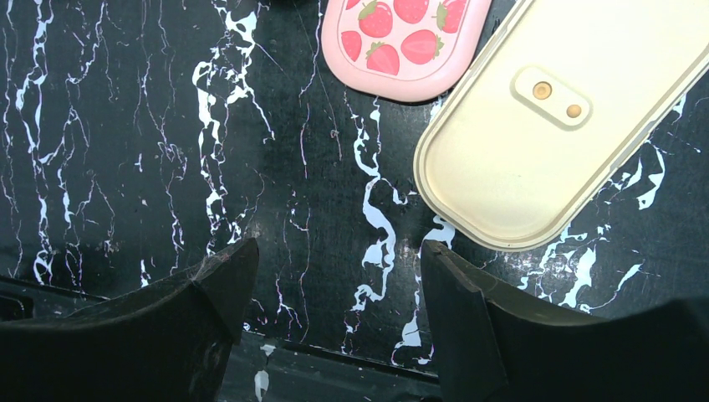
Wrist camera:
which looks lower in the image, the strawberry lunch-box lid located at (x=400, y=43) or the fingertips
The fingertips.

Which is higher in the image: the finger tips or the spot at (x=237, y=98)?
The spot at (x=237, y=98).

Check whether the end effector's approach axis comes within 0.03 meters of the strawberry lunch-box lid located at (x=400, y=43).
No.

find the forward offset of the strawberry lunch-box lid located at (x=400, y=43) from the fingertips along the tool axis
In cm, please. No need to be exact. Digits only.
14

